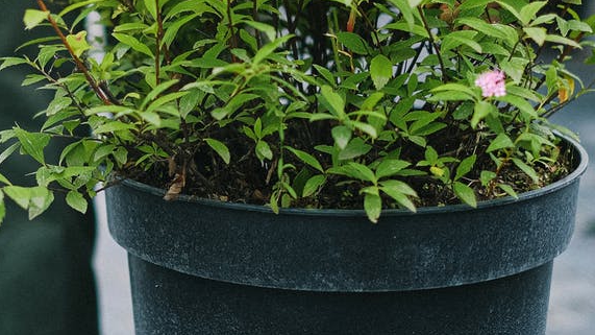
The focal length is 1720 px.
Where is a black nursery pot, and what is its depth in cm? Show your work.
Pixel: (342, 279)
Endpoints: (131, 283), (548, 279)
Size in the image = √((548 - 131)² + (283 - 279)²) = 417 px
True size ≈ 26.5 cm
Distance from the camera = focal length × true size / size in the image = 1720 × 26.5 / 417 = 109.3 cm
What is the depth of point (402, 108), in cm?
108.6
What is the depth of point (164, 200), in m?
1.119
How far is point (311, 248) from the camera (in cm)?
107.3
